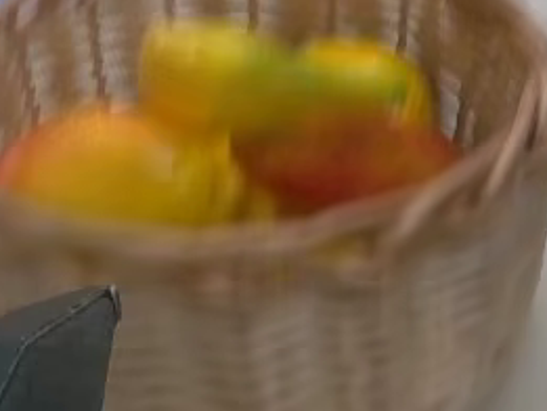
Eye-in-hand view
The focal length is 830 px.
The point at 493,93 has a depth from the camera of 10.8 inches.
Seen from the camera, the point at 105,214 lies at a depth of 8.6 inches.
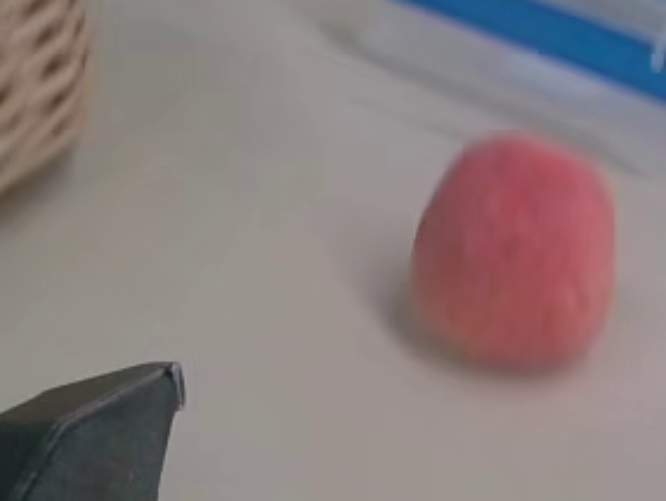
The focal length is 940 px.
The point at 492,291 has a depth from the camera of 9.2 inches.
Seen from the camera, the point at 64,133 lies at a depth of 10.8 inches.
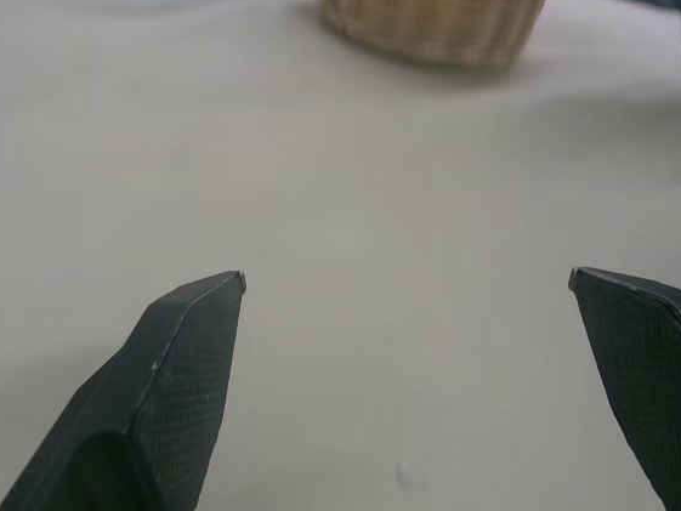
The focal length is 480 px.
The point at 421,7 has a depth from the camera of 13.6 inches.
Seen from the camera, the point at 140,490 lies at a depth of 2.4 inches.
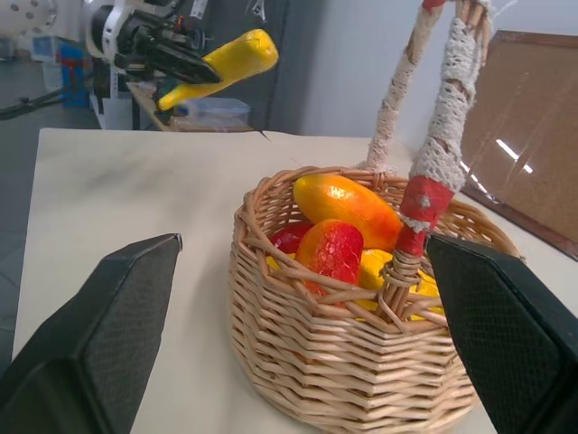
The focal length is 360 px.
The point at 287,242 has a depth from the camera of 10.9 inches.
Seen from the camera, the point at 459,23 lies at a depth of 5.7 inches.
